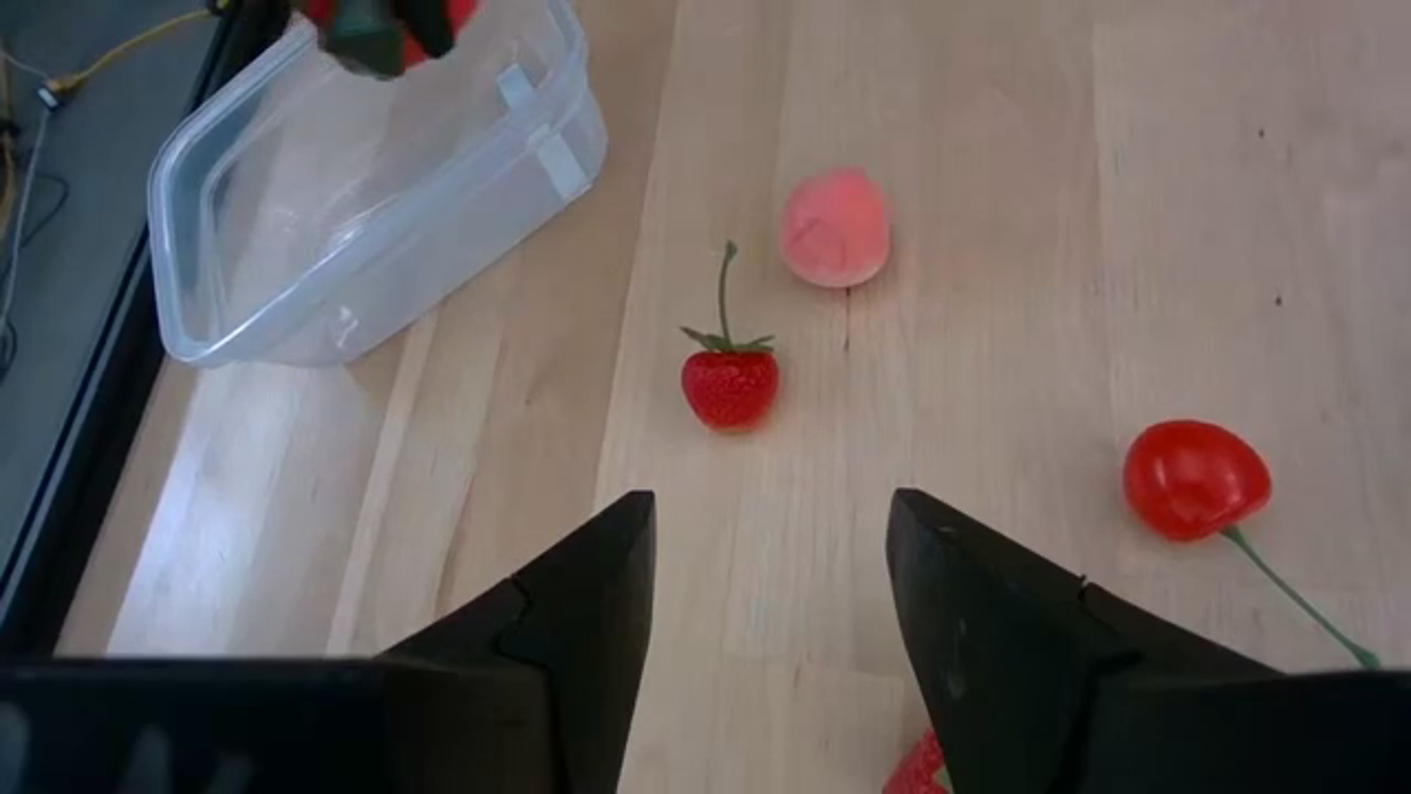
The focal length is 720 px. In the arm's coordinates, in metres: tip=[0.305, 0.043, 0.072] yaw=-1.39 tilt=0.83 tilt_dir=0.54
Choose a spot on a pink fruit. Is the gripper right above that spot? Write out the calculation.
Pink fruit: at (836, 226)
Going straight down, the gripper lands at: (869, 601)
Gap right in the picture ≈ 0.005 m, after correcting for the viewing angle (in raw pixels, the point is left of the landing spot)
Gap up in the picture ≈ 0.095 m
Picture right, in the arm's axes = (cos(yaw), sin(yaw)) = (cos(-1.39), sin(-1.39)) = (0.180, -0.984)
Picture up, in the arm's axes = (-sin(yaw), cos(yaw)) = (0.984, 0.180)
Move = gap right × picture right + gap up × picture up = 0.005 × (0.180, -0.984) + 0.095 × (0.984, 0.180) = (0.094, 0.012) m
Goal = tip + move = (0.305, 0.043) + (0.094, 0.012) = (0.399, 0.055) m
Length of the move = √(0.094² + 0.012²) = 0.095 m
Lined up (within 0.02 m)? 0.095 ≥ 0.02, so no
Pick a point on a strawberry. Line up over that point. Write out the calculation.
Strawberry: at (730, 387)
Going straight down, the gripper lands at: (869, 601)
Gap right in the picture ≈ -0.029 m
Gap up in the picture ≈ 0.056 m
Picture right, in the arm's axes = (cos(yaw), sin(yaw)) = (cos(-1.39), sin(-1.39)) = (0.180, -0.984)
Picture up, in the arm's axes = (-sin(yaw), cos(yaw)) = (0.984, 0.180)
Move = gap right × picture right + gap up × picture up = -0.029 × (0.180, -0.984) + 0.056 × (0.984, 0.180) = (0.050, 0.039) m
Goal = tip + move = (0.305, 0.043) + (0.050, 0.039) = (0.355, 0.082) m
Length of the move = √(0.050² + 0.039²) = 0.063 m
Lined up before the move (within 0.02 m)? 0.063 ≥ 0.02, so no
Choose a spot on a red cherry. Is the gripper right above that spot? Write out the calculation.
Red cherry: at (1198, 479)
Going straight down, the gripper lands at: (869, 601)
Gap right in the picture ≈ 0.072 m
Gap up in the picture ≈ 0.017 m
Picture right, in the arm's axes = (cos(yaw), sin(yaw)) = (cos(-1.39), sin(-1.39)) = (0.180, -0.984)
Picture up, in the arm's axes = (-sin(yaw), cos(yaw)) = (0.984, 0.180)
Move = gap right × picture right + gap up × picture up = 0.072 × (0.180, -0.984) + 0.017 × (0.984, 0.180) = (0.030, -0.068) m
Goal = tip + move = (0.305, 0.043) + (0.030, -0.068) = (0.335, -0.025) m
Length of the move = √(0.030² + (-0.068)²) = 0.074 m
Lined up (within 0.02 m)? 0.074 ≥ 0.02, so no
